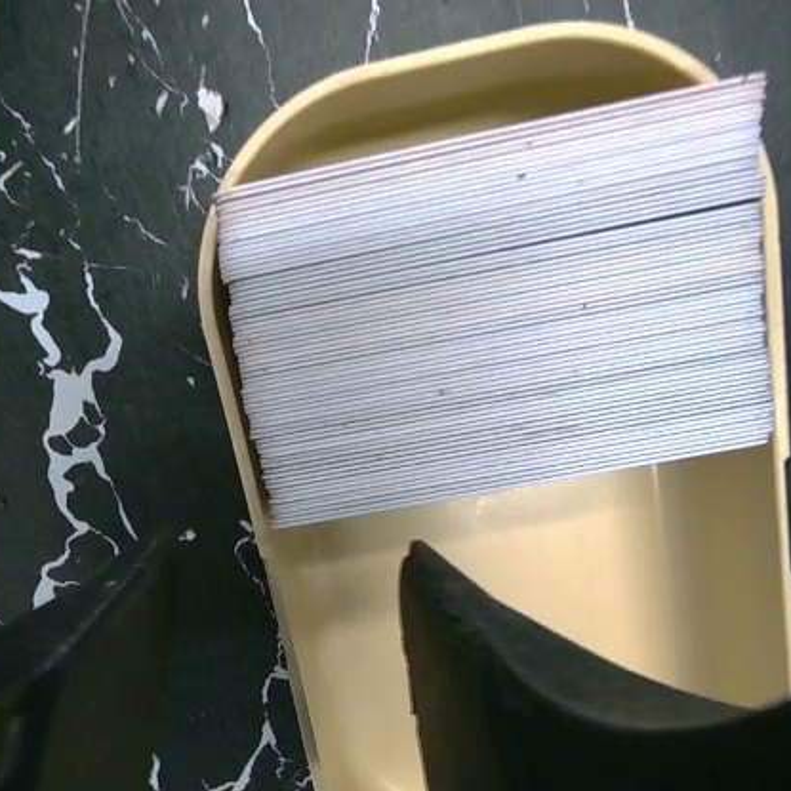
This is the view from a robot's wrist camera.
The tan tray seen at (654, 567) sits 0.10 meters from the gripper's fingertips.
